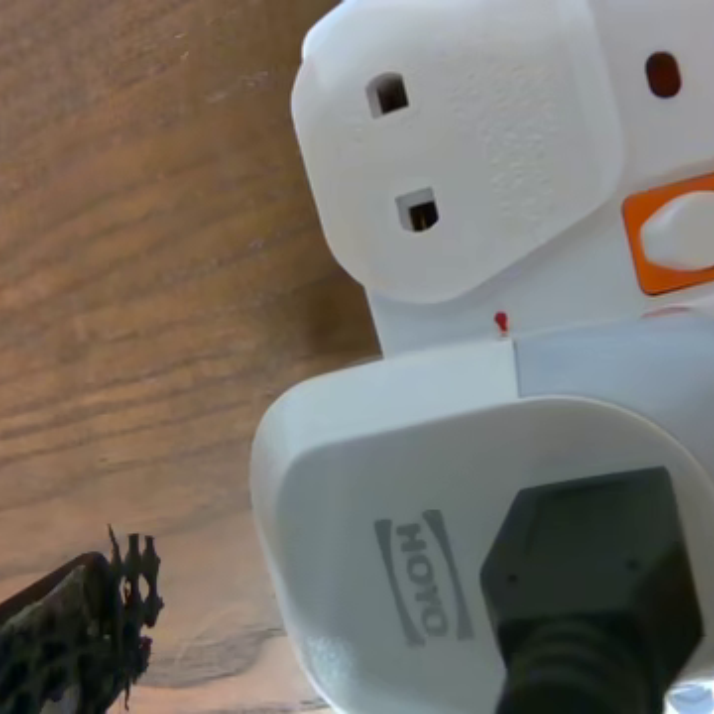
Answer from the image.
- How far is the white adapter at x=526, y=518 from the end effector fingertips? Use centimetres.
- roughly 3.8 cm
